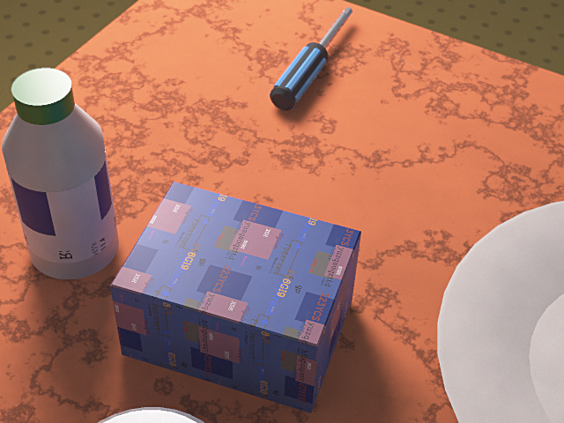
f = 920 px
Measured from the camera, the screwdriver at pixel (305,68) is 26 inches away.
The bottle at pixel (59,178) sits 19 inches from the camera.
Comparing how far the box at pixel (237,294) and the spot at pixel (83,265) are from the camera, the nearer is the box at pixel (237,294).
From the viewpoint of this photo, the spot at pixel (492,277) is 21 inches away.
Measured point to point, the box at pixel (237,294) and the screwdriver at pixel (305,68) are 10 inches apart.
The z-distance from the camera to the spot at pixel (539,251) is 22 inches.
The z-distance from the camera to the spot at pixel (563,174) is 24 inches.
